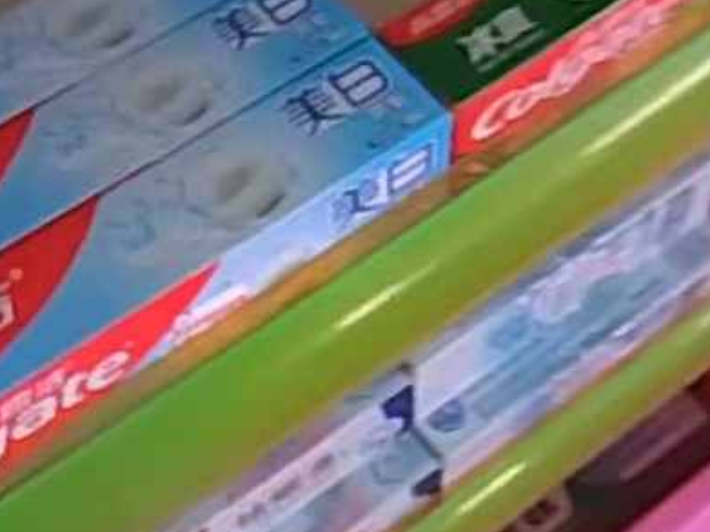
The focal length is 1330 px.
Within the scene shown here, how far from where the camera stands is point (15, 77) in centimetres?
38.6

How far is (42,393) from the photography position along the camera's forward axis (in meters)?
0.343

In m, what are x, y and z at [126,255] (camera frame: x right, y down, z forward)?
(-0.061, -0.003, 0.353)

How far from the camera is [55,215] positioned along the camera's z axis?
36.2 cm

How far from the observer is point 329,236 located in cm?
37.9

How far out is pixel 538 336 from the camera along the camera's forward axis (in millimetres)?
642

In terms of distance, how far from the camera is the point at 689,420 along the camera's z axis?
942 millimetres

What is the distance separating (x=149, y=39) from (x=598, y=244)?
0.295m

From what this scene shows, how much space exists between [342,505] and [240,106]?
0.912 ft

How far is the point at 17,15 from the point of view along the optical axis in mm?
401

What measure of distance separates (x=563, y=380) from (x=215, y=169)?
32.8cm

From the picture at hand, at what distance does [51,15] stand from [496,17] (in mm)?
135

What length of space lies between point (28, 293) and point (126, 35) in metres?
0.091

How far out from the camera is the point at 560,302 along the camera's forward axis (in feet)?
2.085

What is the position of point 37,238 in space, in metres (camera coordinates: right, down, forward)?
(-0.086, -0.007, 0.359)

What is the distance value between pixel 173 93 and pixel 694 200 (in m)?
0.348

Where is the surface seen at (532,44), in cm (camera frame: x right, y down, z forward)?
(5.2, -6.5, 39.0)

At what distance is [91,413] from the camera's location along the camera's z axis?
363 millimetres
